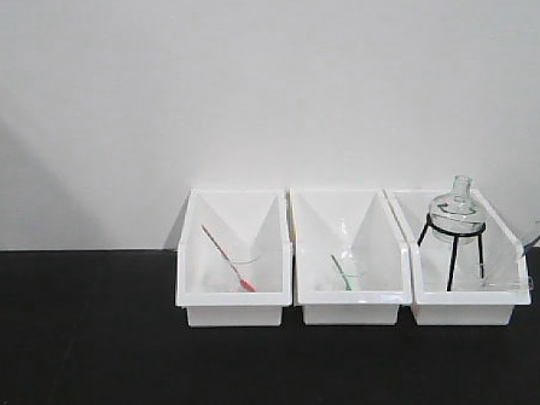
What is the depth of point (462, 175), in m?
0.979
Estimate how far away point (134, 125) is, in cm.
92.8
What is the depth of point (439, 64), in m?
0.905
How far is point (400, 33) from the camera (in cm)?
88.1
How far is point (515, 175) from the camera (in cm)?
98.8
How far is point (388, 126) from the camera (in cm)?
93.6
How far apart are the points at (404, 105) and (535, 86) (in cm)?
20.7
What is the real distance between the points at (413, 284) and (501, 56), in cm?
38.3
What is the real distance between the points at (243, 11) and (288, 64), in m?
0.102
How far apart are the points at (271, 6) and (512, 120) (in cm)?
42.4
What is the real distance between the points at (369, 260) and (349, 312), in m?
0.182
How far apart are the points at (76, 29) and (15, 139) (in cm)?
20.7
